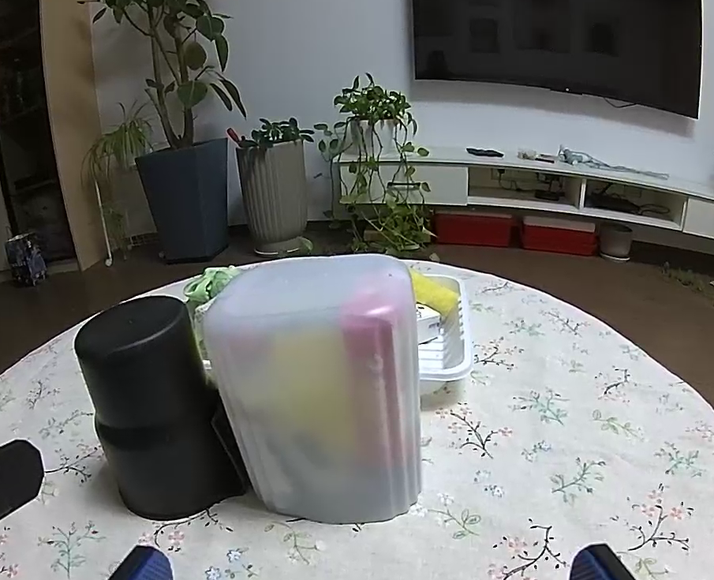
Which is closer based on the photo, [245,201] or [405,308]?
[405,308]

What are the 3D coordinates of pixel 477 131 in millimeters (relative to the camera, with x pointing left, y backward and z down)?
(-524, -2063, -736)

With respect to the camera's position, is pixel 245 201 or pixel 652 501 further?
pixel 245 201

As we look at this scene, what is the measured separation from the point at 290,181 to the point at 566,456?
71.11 inches

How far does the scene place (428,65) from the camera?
1961 mm

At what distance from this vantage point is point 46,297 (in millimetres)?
2017

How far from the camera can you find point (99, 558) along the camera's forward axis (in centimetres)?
21.8

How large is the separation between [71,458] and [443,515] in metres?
0.27

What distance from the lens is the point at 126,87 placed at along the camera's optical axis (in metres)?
2.19

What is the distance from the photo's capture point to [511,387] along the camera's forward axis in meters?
0.36

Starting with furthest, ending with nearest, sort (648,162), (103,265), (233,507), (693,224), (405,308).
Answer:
(103,265) → (648,162) → (693,224) → (233,507) → (405,308)

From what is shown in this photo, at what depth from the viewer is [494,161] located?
1.85m

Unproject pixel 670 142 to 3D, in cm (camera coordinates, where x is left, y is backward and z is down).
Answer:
(-143.0, -187.5, -79.5)

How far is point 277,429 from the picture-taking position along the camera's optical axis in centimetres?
22.5

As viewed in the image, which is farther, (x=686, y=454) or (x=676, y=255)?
(x=676, y=255)

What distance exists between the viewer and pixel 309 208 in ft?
7.15

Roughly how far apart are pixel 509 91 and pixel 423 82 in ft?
1.23

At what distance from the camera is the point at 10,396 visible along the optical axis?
385mm

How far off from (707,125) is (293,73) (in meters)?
1.92

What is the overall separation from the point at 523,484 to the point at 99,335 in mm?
258

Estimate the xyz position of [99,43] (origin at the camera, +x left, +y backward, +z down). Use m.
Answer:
(1.355, -2.124, -1.433)

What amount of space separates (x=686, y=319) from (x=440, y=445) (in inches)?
63.89

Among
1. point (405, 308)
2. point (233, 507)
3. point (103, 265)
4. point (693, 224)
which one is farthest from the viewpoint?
point (103, 265)
